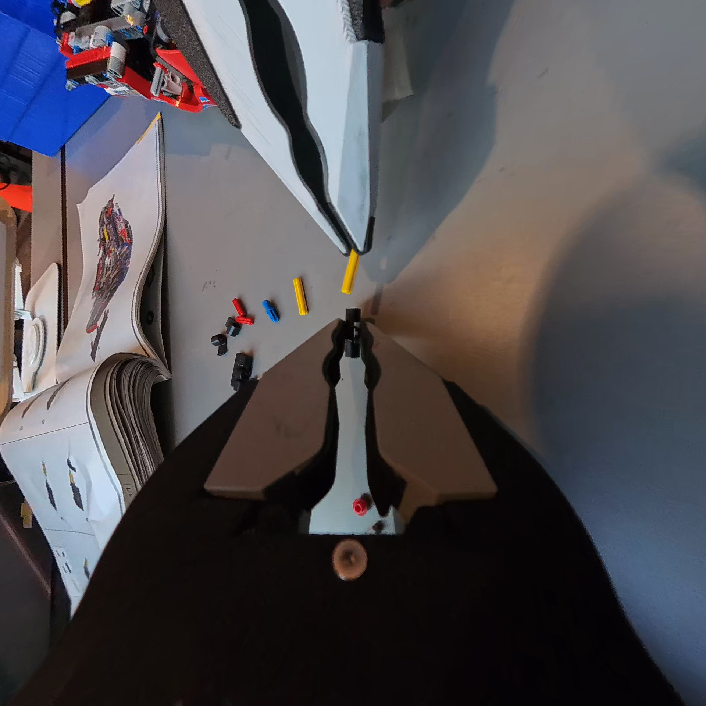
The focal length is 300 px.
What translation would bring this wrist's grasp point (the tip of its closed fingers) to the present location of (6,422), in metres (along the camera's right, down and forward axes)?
(-0.327, 0.081, 0.128)

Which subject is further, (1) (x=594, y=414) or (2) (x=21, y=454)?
(2) (x=21, y=454)

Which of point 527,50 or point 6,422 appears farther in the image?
point 6,422

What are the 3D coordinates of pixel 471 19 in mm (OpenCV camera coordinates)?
(55, -155, 137)

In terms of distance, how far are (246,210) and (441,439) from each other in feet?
0.70

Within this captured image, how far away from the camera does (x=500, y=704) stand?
3.7 centimetres

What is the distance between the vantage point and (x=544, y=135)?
11.8 cm

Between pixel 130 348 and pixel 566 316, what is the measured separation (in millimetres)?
299

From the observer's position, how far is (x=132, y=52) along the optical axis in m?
0.20

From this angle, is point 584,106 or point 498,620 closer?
point 498,620

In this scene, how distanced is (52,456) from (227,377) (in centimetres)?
16.1

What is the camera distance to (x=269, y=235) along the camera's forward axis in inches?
7.88

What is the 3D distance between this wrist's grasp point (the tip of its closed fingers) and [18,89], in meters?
0.56

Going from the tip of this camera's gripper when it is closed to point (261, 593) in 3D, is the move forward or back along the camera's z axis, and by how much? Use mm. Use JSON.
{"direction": "back", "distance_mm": 106}

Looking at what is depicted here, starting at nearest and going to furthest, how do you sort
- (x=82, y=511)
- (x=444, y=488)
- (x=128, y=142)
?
(x=444, y=488) < (x=82, y=511) < (x=128, y=142)

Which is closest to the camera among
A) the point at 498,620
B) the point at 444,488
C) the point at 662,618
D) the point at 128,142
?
the point at 498,620

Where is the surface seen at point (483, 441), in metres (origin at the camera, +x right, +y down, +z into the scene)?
(0.033, 0.022, 0.076)

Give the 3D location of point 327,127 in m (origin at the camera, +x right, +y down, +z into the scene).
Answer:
(-0.009, -0.076, 0.100)

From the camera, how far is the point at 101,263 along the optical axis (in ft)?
1.12

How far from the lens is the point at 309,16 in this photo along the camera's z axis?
8.5 cm

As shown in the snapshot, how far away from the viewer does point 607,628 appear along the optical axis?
0.04 metres

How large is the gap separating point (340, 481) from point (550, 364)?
11.2 cm

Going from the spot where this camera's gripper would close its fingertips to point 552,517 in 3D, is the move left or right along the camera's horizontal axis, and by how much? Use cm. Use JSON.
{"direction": "right", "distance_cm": 4.0}

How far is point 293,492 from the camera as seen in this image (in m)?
0.07

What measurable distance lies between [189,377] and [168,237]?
0.448 feet

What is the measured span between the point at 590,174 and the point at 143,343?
29.3cm

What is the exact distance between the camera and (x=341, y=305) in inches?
6.46
